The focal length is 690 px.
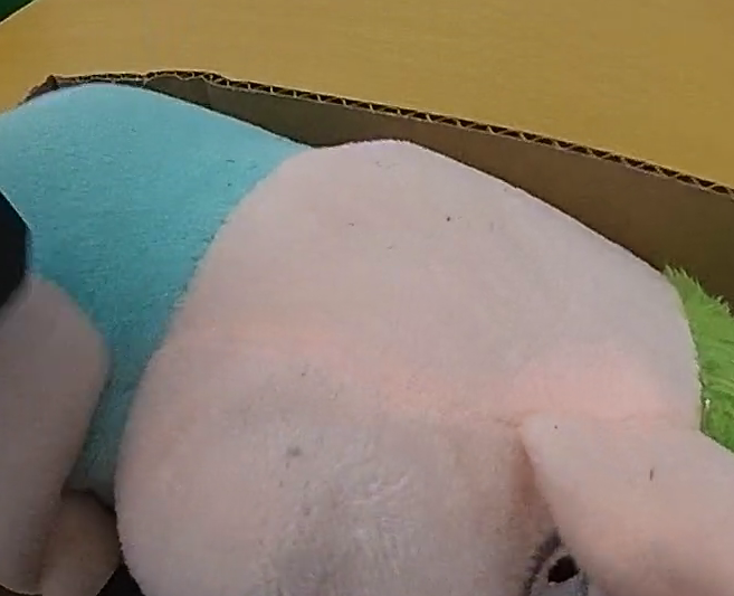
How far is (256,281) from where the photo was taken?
0.08 meters

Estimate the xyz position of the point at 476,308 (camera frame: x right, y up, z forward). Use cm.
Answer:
(1.3, -0.1, 8.0)

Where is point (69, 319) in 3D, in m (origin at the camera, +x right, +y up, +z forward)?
(-0.041, -0.002, 0.088)

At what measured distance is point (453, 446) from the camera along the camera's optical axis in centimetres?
7.0

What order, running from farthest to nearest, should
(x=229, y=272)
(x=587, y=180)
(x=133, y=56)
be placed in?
1. (x=133, y=56)
2. (x=587, y=180)
3. (x=229, y=272)

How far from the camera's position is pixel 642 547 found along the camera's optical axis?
0.193 feet

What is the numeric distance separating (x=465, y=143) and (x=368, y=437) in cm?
6.6

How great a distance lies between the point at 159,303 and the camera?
0.287 ft

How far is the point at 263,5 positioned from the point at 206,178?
352 millimetres

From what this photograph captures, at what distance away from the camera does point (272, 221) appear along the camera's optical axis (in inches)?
3.55

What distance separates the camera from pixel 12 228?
0.265 feet

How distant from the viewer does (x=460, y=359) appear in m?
0.08

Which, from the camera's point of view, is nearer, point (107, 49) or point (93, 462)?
point (93, 462)

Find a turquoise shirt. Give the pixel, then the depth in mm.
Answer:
(118, 211), 95 mm

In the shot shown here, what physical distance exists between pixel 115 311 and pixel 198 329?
1.5 centimetres

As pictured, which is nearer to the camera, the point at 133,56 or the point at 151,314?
the point at 151,314

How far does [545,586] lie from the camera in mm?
68

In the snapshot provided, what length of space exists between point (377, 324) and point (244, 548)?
29 mm
